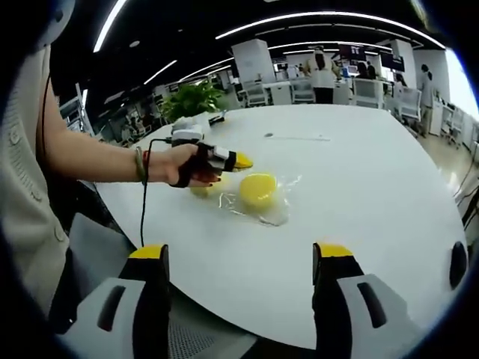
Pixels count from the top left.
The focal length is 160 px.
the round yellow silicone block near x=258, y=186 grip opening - 74 mm
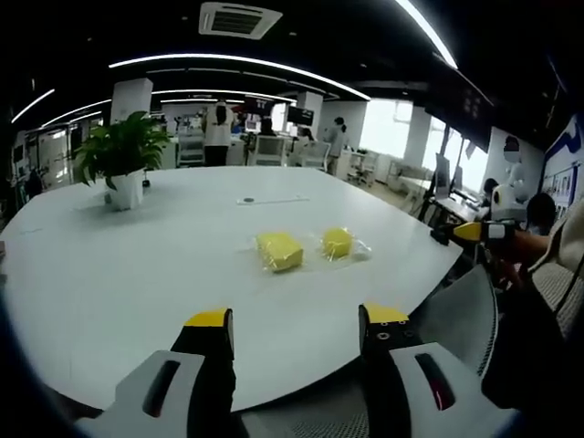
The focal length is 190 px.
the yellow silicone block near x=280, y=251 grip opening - 83 mm
